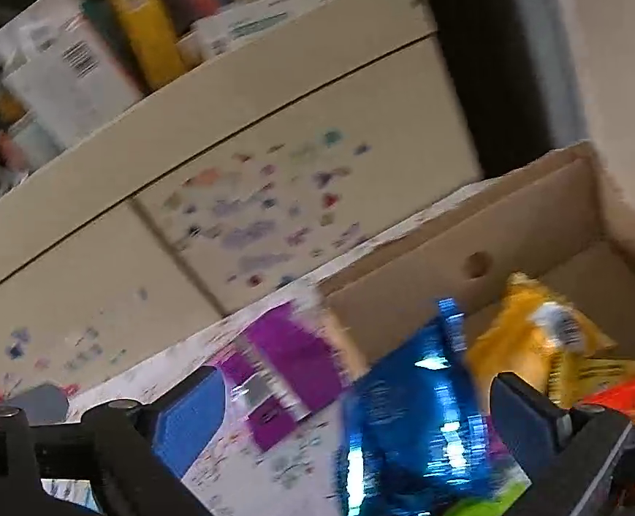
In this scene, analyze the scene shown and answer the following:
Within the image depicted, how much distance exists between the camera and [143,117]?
37.7 cm

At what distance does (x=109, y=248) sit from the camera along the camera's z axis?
16.86 inches

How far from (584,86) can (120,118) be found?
331 millimetres

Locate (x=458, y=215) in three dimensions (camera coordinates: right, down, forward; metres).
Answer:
(0.081, -0.025, 0.306)

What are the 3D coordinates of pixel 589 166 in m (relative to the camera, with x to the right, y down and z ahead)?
(0.166, -0.056, 0.301)

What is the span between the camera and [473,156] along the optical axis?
0.455 m

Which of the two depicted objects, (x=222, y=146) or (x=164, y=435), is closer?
(x=164, y=435)

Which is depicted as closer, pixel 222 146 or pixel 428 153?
pixel 222 146

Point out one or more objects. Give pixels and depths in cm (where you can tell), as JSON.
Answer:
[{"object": "shiny blue snack bag", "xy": [418, 433]}, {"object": "cardboard box", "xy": [520, 221], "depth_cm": 31.5}, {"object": "yellow packet", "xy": [542, 338], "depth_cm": 25.2}]

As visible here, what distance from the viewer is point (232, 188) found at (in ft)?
1.387

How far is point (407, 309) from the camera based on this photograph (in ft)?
1.086

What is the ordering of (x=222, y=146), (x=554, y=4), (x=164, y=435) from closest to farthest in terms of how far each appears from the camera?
(x=164, y=435) → (x=554, y=4) → (x=222, y=146)

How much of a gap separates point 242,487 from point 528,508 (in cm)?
31.6

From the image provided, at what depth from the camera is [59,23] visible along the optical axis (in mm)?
322

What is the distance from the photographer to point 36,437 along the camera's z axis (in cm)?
8.4

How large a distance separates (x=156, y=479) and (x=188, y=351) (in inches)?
16.83

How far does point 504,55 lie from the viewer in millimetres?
452

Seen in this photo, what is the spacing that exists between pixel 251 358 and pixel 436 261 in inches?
6.00
